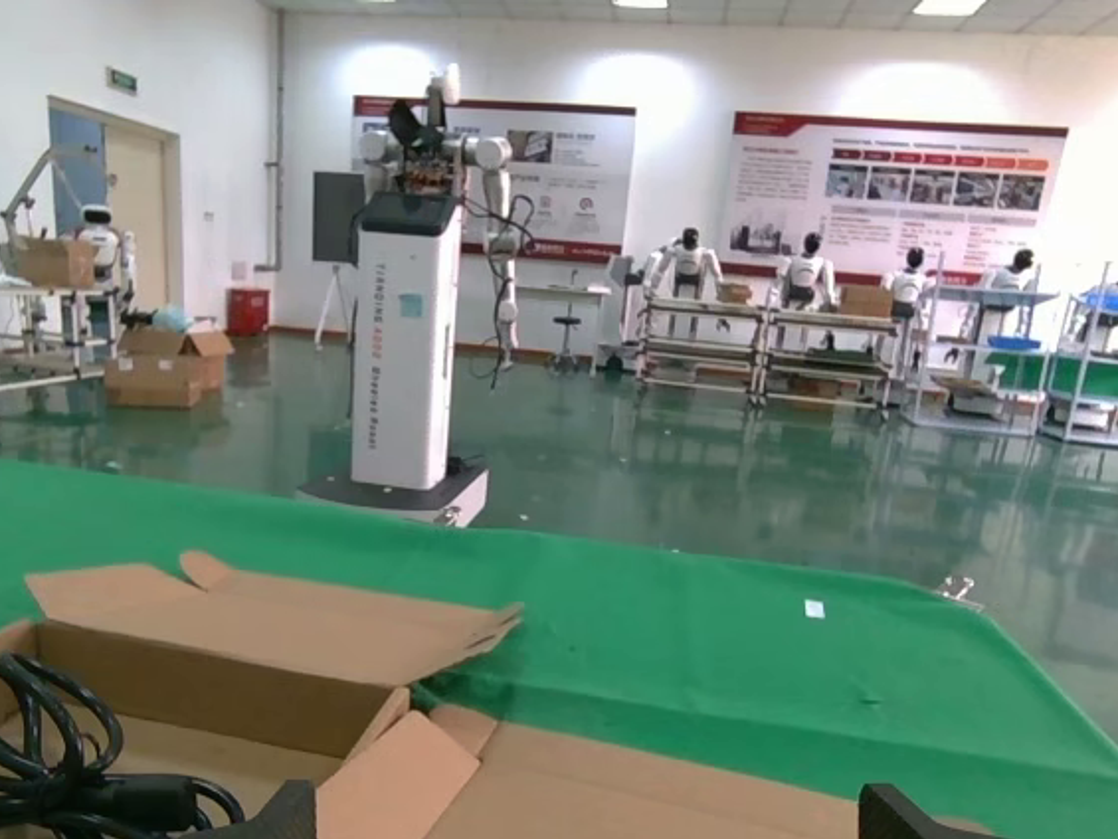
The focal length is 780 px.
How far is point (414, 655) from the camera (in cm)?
53.8
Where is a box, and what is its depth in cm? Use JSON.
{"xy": [60, 266], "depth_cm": 458.7}
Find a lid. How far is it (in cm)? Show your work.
Pixel: (315, 628)
Opposite edges: (30, 575), (483, 652)
Size in pixels = √((483 − 30)² + (652 − 575)²) = 459 px
Physical size ≈ 32.1 cm
Depth = focal length × physical size / size in pixels = 780 × 32.1 / 459 = 54.5 cm
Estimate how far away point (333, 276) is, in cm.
702.0
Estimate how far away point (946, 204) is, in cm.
609.5
